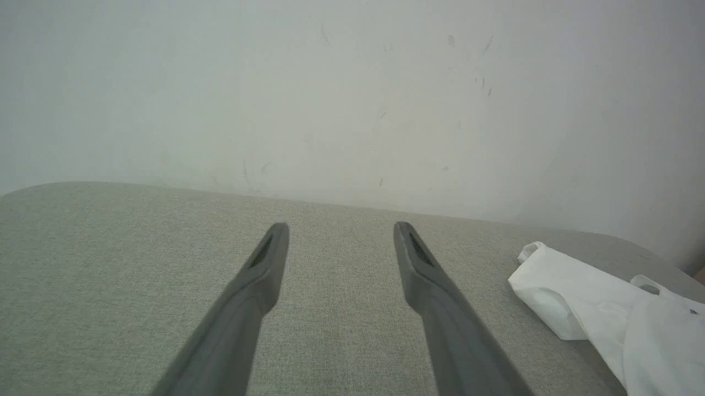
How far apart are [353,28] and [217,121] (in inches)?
10.68

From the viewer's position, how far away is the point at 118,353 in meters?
0.167

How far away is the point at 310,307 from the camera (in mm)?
223

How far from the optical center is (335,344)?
19.8 centimetres

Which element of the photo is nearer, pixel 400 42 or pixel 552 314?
pixel 552 314

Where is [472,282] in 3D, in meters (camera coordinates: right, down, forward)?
(0.128, 0.099, 0.286)

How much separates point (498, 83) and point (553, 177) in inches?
10.43

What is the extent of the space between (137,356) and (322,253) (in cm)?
16.7

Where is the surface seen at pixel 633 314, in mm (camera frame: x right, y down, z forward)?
(237, 105, 214)

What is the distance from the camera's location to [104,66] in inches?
16.02

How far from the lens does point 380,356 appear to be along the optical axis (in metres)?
0.196

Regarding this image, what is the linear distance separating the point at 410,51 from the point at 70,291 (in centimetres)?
49.6

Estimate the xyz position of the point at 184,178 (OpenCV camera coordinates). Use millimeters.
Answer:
(-315, -21, 510)

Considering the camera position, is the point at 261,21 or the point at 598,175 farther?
the point at 598,175

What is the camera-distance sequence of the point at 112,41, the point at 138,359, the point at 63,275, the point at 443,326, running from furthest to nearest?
the point at 112,41, the point at 63,275, the point at 138,359, the point at 443,326

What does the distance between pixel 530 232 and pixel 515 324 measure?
248 mm

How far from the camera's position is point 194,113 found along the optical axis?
1.494 feet

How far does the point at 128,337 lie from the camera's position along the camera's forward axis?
0.176 meters

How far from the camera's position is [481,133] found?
20.36 inches

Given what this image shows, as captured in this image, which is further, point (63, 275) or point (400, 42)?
point (400, 42)

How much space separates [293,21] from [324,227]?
0.311m

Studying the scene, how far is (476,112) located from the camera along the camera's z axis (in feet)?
1.627

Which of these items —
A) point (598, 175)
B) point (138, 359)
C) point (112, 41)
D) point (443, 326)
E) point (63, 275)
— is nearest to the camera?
point (443, 326)
